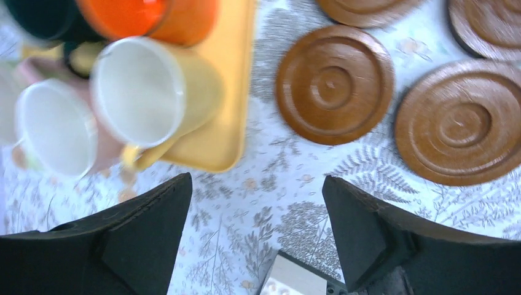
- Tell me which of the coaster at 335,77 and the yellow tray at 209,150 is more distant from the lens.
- The yellow tray
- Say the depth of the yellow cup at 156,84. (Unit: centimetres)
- 26.1 cm
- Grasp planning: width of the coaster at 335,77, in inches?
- 4.3 in
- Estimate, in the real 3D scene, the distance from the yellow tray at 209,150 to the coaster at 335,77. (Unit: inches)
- 6.3 in
